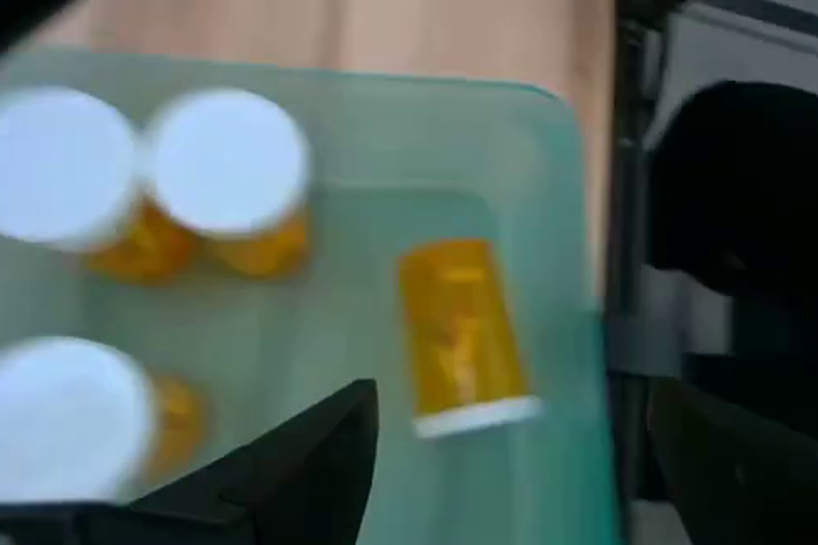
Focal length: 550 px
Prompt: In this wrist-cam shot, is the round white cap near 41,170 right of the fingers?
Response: No

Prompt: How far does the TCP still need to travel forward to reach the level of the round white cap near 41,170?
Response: 5.9 cm

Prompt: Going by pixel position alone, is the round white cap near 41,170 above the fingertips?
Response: Yes

